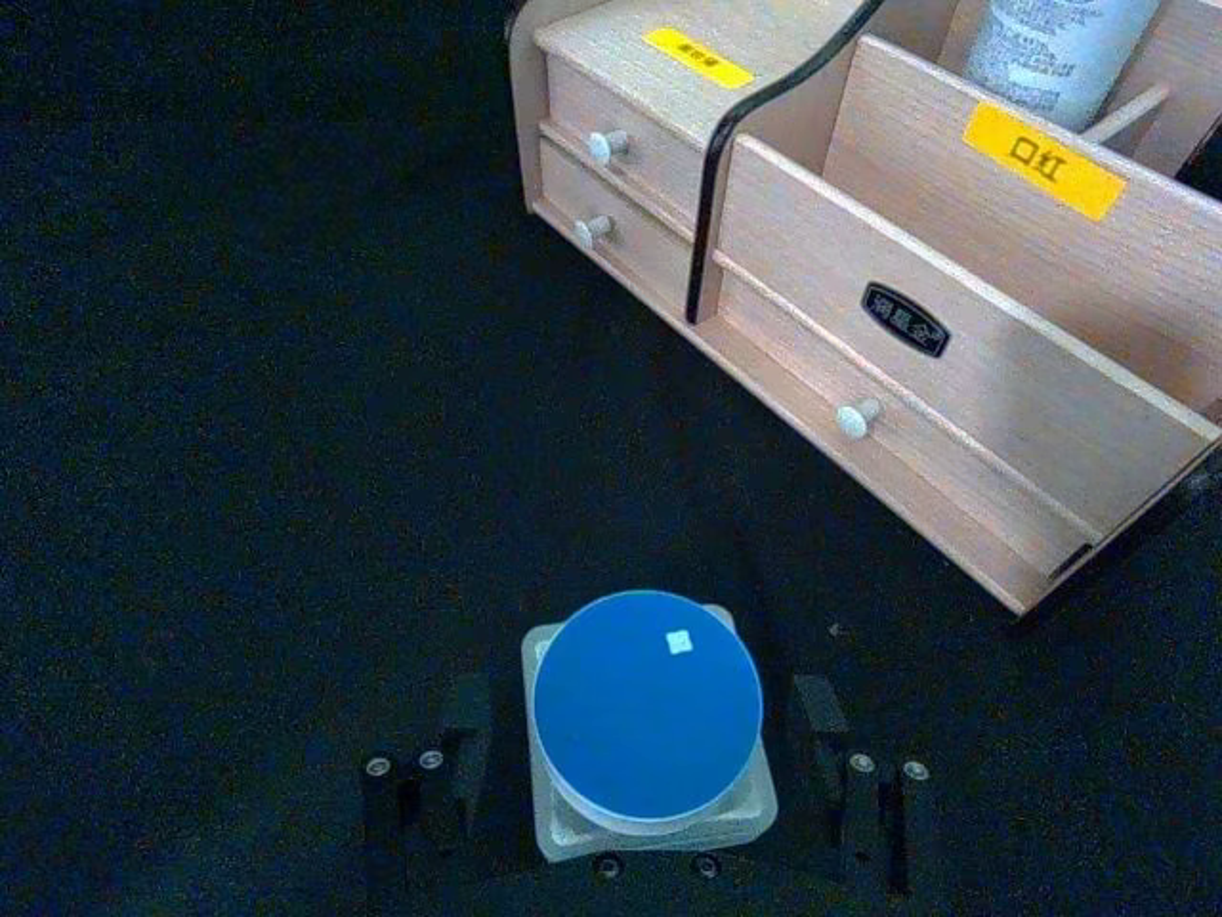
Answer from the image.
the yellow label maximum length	0.051 meters
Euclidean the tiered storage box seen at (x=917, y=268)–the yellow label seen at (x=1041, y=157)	0.058 meters
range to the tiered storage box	0.212 meters
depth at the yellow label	0.224 meters
